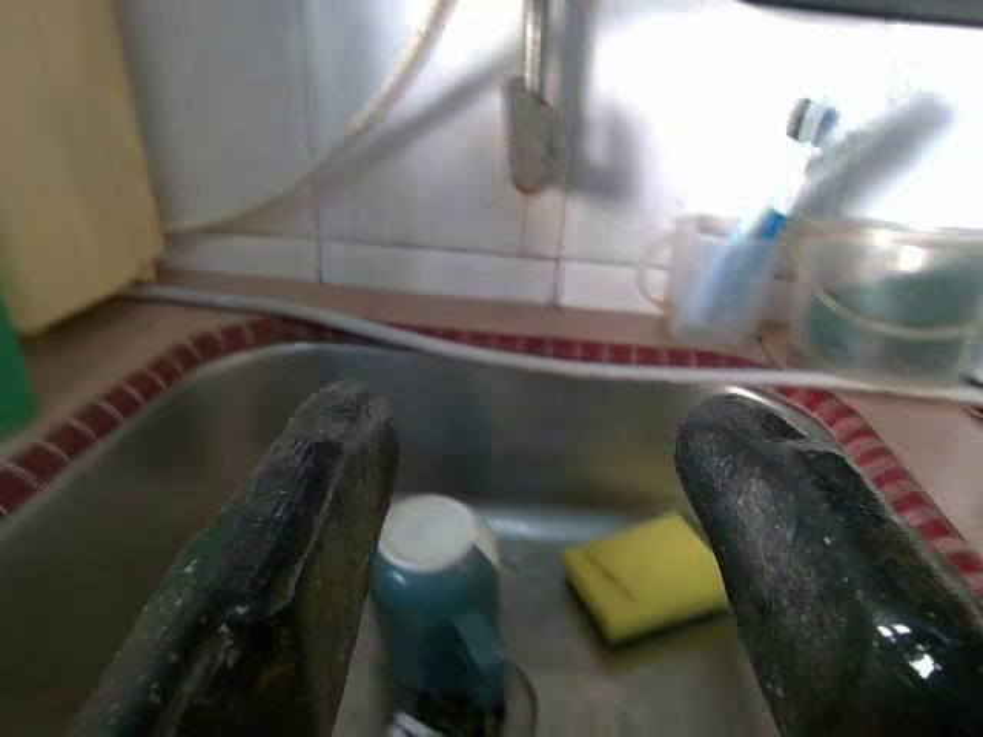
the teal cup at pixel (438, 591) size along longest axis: 4.4 inches
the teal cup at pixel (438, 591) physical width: 2.7 inches
